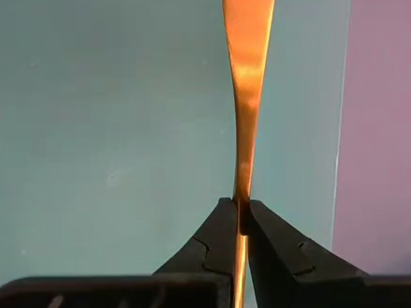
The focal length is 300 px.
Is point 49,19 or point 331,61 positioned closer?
point 49,19

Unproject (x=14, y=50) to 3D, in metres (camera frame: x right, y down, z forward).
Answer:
(-0.082, -0.045, 0.132)

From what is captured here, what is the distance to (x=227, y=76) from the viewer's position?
6.64 inches

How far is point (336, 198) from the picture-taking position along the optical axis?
0.725ft

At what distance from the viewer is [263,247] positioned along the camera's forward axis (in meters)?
0.076

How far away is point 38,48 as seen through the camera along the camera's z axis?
13.5cm

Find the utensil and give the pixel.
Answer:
(245, 99)

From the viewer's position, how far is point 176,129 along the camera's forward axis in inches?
6.57

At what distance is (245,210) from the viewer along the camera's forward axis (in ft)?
0.316

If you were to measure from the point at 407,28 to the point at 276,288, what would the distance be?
21.6cm

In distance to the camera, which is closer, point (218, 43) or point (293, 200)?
point (218, 43)

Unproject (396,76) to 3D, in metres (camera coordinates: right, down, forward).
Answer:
(0.135, -0.055, 0.210)

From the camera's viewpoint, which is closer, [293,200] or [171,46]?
[171,46]

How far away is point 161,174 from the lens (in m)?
0.171

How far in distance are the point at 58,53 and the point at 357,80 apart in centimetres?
17.9

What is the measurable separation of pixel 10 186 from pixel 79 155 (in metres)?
0.034

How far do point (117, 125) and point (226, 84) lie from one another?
0.063 m

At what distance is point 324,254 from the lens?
0.215 feet
